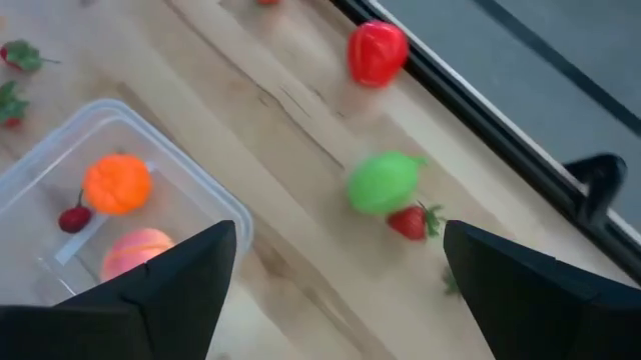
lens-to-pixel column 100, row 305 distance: 55 mm
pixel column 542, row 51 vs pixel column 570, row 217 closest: pixel column 570, row 217
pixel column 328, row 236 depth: 307 mm
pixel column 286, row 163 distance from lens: 322 mm
